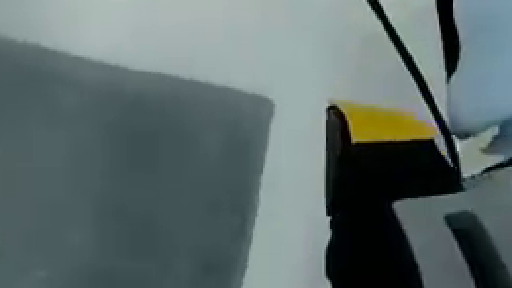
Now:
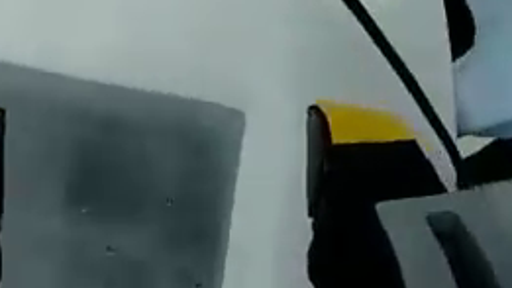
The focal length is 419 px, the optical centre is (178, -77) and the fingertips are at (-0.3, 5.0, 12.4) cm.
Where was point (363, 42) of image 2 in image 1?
[387, 47]
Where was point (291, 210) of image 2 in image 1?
[311, 205]
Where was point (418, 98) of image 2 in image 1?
[429, 103]
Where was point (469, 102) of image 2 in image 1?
[461, 106]
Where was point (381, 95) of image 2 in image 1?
[399, 97]
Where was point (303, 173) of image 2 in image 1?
[322, 170]
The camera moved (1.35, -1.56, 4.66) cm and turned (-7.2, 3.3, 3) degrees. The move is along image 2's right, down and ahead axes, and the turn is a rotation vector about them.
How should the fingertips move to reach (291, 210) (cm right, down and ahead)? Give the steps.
In image 1: (311, 205)
Lens distortion: too large to triangulate
Depth ~ 13.4 cm
Right of the camera ~ 4.5 cm
Down from the camera ~ 11.5 cm
Offset = (right, down, depth) - fingertips = (4.5, 11.5, 13.4) - (-0.3, 5.0, 12.4) = (4.8, 6.5, 1.0) cm
Between the fingers? no
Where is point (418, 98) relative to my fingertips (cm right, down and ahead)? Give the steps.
In image 1: (429, 103)
Lens distortion: large, but it mostly cancels out here
Without the rotation = (429, 103) rotated by (7.2, -3.3, -3) degrees = (395, 27)
Shift in y = 27 - 98 = -71 px
Pixels from centre = 27 - (-77) = 104 px
Depth = (focal length * move down - pixels from centre * move ahead) / shift = (419 * (-1.56) - 104 * 4.66) / (-71) = (-653.64 - 484.64) / (-71) = -1138.28 / (-71) = 16.0 cm
Right of the camera ~ 11.3 cm
Down from the camera ~ 8.2 cm
Offset = (right, down, depth) - fingertips = (11.3, 8.2, 16.0) - (-0.3, 5.0, 12.4) = (11.6, 3.2, 3.6) cm
Between the fingers? no
